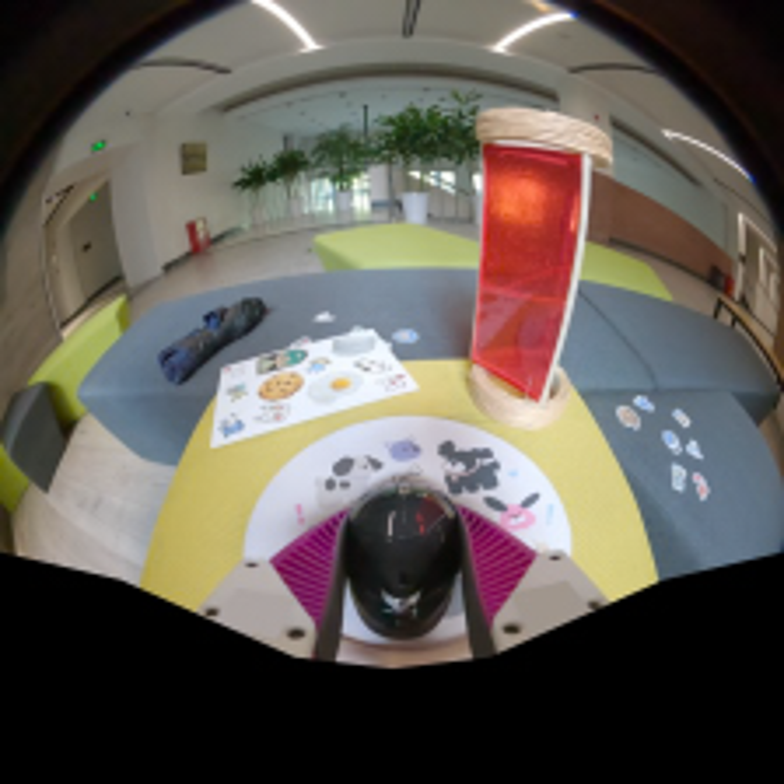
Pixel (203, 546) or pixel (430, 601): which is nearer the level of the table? pixel (203, 546)
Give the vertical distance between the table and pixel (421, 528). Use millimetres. 71 millimetres
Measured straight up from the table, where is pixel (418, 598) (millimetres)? 56 millimetres
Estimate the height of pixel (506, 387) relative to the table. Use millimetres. 19 millimetres
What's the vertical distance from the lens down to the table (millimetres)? 192 millimetres
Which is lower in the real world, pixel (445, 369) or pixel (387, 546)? pixel (445, 369)
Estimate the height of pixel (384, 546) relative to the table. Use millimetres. 69 millimetres
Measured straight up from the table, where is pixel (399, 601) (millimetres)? 56 millimetres
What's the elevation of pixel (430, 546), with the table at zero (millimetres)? 67 millimetres
